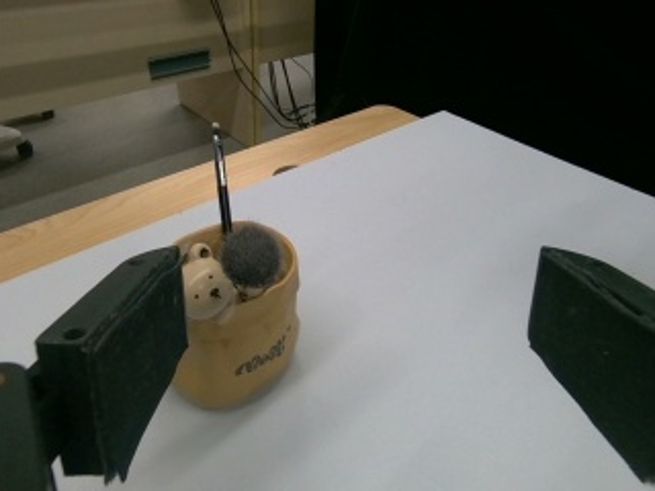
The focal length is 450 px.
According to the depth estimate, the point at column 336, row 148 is 55 centimetres from the camera.
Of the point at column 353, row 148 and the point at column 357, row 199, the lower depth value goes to the point at column 357, row 199.
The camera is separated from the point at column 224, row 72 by 170 centimetres.
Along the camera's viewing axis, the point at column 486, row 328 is 31 centimetres out.
